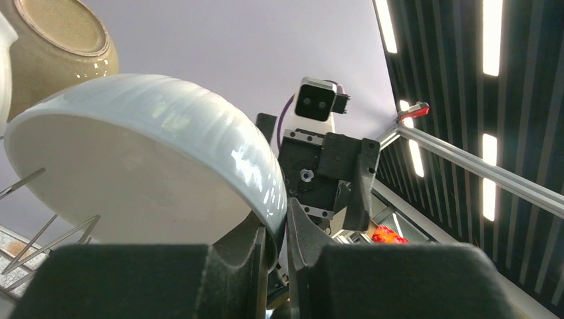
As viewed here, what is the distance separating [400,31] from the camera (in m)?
2.353

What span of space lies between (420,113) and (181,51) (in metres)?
0.735

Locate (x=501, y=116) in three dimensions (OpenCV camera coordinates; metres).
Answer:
(1.532, -0.324, 1.990)

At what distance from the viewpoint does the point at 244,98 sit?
0.696 m

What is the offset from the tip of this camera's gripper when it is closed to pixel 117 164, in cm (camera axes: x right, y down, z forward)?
(-9.1, -1.8, 1.0)

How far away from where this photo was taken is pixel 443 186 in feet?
10.864

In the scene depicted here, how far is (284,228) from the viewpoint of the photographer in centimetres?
11.2

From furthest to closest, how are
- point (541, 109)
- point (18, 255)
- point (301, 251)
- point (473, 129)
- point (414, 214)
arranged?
point (414, 214) → point (473, 129) → point (541, 109) → point (18, 255) → point (301, 251)

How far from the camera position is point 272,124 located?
12.14 inches

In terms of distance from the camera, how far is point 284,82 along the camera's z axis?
0.720 metres

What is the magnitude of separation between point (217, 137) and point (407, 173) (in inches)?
167.29

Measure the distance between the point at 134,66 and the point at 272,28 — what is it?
30.4 cm

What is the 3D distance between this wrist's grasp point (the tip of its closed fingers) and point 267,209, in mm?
44

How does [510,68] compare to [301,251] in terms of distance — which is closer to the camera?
[301,251]

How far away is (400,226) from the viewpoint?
4286 mm

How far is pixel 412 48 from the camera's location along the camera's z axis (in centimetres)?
234.6

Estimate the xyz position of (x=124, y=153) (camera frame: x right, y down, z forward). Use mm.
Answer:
(-89, -5, 158)

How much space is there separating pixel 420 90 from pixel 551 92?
3.441 feet

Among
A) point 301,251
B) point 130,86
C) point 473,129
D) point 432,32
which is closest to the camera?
point 301,251

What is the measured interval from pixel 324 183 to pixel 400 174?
4184 millimetres

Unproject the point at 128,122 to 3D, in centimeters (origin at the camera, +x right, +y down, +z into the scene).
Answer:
(-4.7, -1.2, 8.7)

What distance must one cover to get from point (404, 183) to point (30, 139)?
4.564 metres

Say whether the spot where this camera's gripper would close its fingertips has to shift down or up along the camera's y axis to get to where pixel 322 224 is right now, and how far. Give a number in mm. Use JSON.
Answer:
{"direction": "down", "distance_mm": 50}

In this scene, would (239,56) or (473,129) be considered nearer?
(239,56)

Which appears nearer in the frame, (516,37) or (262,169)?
(262,169)

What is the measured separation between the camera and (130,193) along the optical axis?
167 millimetres

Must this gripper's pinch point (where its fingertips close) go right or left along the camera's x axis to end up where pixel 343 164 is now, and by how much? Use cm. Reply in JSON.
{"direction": "right", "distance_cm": 6.8}
